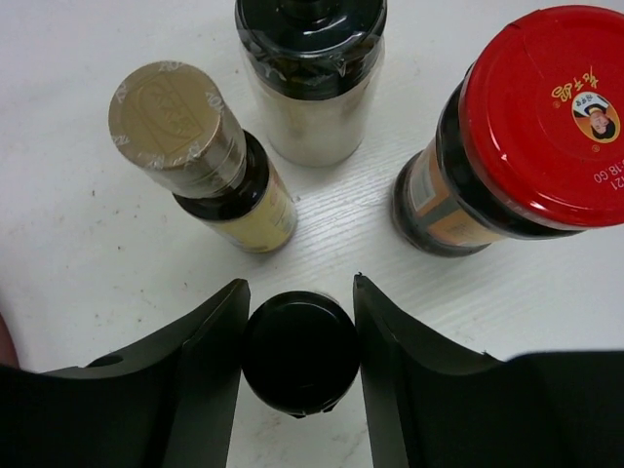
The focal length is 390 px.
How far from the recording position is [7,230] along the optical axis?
24.2 cm

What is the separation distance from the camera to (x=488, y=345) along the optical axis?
228mm

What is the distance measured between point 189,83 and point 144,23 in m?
0.22

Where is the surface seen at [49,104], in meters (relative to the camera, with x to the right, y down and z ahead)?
(-0.176, -0.088, 0.253)

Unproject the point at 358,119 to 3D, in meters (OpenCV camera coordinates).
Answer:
(0.023, -0.061, 0.197)

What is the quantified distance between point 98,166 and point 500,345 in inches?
10.84

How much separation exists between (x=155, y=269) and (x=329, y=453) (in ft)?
0.50

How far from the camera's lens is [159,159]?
89 millimetres

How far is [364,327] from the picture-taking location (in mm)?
120

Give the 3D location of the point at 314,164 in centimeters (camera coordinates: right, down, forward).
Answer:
(0.0, -4.5, 23.7)

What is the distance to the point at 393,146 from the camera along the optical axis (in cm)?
24.5

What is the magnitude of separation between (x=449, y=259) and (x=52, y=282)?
248 millimetres

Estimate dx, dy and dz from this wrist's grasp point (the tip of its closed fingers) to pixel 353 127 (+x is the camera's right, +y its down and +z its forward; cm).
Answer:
(2.6, -7.7, 5.3)

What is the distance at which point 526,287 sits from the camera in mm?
232

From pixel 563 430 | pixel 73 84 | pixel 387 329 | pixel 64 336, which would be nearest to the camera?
pixel 563 430

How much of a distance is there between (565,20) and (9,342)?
1.011ft

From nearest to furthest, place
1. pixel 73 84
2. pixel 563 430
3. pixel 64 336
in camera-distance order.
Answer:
1. pixel 563 430
2. pixel 64 336
3. pixel 73 84

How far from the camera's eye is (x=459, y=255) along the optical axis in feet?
0.73

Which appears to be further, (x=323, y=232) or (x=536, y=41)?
(x=323, y=232)

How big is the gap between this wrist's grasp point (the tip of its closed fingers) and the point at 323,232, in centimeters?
9.3

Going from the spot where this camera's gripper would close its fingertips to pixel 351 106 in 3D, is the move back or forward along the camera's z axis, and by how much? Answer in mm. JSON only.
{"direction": "forward", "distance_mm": 25}

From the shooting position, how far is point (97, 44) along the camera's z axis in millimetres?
258

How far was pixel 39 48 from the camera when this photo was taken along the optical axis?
0.26m

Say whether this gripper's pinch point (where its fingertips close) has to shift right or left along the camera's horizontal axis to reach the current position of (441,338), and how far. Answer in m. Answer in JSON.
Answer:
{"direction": "right", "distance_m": 0.034}

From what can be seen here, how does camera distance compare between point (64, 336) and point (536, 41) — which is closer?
point (536, 41)

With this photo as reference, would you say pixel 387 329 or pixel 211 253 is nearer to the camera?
pixel 387 329

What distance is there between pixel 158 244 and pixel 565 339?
0.26 m
